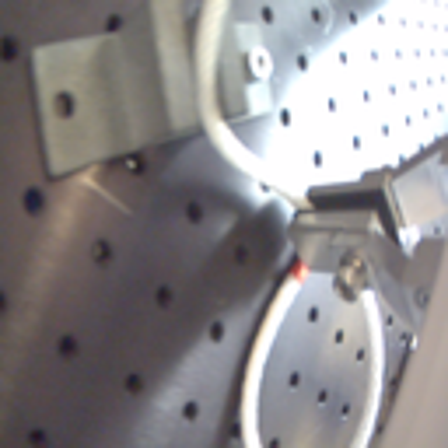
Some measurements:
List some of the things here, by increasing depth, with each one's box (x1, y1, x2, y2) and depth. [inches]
metal bracket: [32, 0, 273, 175]; 4.0 in
white cable: [196, 0, 308, 206]; 4.1 in
white cable: [242, 273, 301, 448]; 5.7 in

